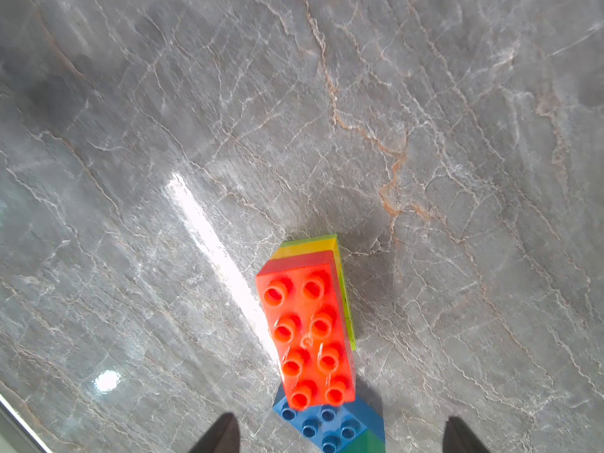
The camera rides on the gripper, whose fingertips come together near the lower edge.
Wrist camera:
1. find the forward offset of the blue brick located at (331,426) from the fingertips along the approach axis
around 6.0cm
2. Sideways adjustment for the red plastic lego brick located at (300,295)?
left: 1.7cm
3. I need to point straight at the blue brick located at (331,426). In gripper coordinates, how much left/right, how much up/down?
left: 0.5cm; down: 7.7cm
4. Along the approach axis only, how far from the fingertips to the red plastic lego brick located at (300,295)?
around 4.8cm
